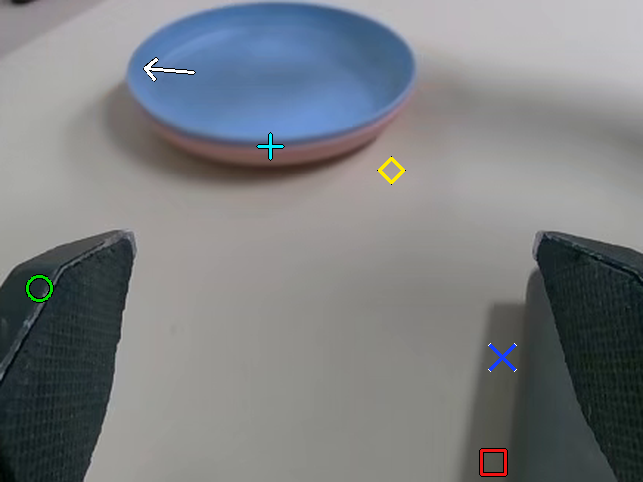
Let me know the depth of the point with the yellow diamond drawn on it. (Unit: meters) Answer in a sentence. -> The point with the yellow diamond drawn on it lies at roughly 0.348 m from the camera.
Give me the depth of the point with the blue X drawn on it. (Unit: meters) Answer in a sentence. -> The point with the blue X drawn on it sits 0.252 m from the camera.
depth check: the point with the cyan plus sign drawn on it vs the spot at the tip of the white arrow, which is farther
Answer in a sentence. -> Measured from the camera, the farther of the point with the cyan plus sign drawn on it and the spot at the tip of the white arrow is the spot at the tip of the white arrow.
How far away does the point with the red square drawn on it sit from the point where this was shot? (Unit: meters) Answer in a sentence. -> The z-distance from the camera to the point with the red square drawn on it is 0.216 m.
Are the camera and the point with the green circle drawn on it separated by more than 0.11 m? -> No
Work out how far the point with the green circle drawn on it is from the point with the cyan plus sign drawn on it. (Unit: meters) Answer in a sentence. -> The Euclidean distance from the point with the green circle drawn on it to the point with the cyan plus sign drawn on it measures 0.245 m.
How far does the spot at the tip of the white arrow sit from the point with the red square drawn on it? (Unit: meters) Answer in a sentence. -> The point with the red square drawn on it and the spot at the tip of the white arrow are 0.317 m apart.
